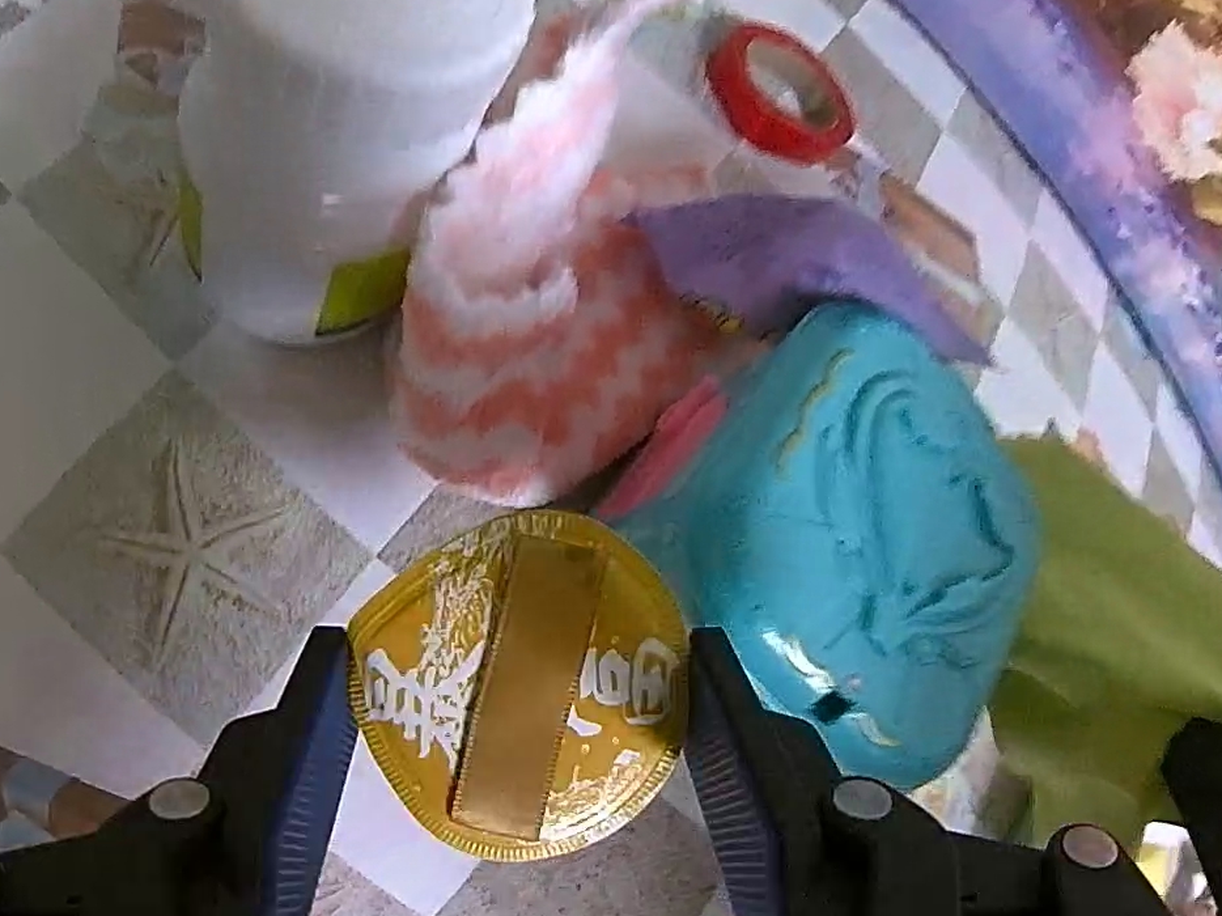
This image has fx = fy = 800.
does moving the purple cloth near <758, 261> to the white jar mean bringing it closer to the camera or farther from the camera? Closer
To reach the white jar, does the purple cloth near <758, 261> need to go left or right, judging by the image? Left
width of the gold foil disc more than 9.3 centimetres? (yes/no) No
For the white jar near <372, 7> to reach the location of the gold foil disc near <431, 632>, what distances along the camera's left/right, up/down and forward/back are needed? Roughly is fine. Right: 1 centimetre / down: 9 centimetres / forward: 1 centimetre
